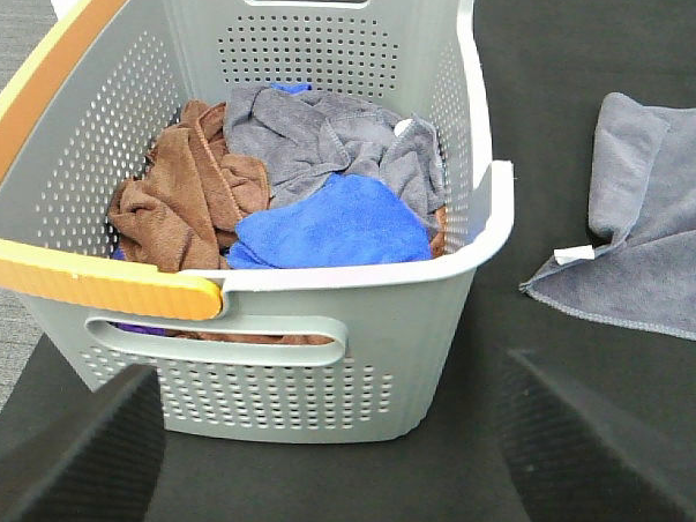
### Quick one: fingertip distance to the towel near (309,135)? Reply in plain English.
The towel near (309,135) is 0.391 metres away.

